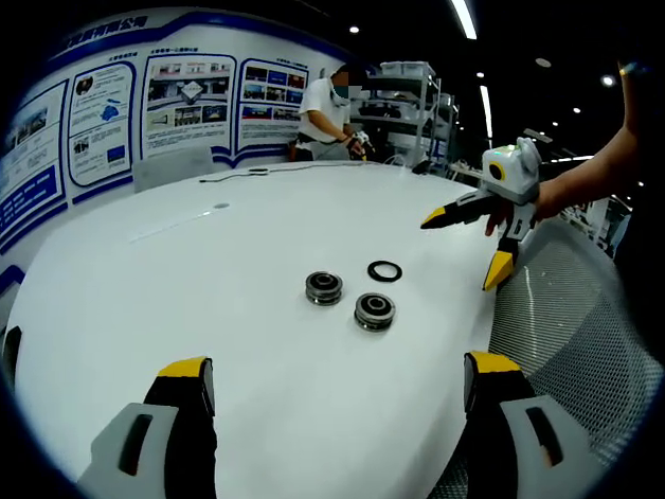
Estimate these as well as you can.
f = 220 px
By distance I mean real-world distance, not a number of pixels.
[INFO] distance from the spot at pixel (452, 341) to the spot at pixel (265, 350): 18.8 cm
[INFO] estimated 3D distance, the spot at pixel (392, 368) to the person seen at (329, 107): 168.1 cm
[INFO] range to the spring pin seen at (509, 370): Not in frame
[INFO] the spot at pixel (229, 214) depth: 46.7 cm
